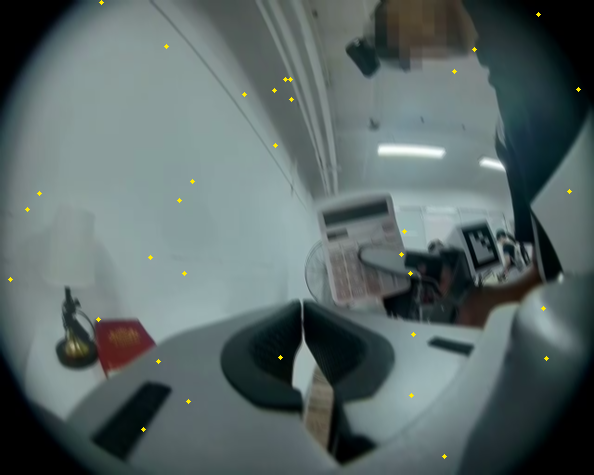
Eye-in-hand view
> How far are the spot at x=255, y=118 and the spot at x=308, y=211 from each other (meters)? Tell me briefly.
Best guess: 1.77 meters.
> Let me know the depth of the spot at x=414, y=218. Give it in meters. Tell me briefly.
Estimated at 2.53 meters.
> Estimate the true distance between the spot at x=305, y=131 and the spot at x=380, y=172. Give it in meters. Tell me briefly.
roughly 1.85 meters
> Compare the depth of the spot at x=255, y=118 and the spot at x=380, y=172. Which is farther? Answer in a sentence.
I think the spot at x=380, y=172.
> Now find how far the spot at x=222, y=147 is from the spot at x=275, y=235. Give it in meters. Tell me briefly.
Looks like 0.87 meters.
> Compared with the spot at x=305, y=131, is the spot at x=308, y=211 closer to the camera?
Nope
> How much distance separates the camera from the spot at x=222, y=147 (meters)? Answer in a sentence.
It's 0.71 meters away.
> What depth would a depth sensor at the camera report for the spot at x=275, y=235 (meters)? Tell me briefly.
Depth: 1.35 meters.
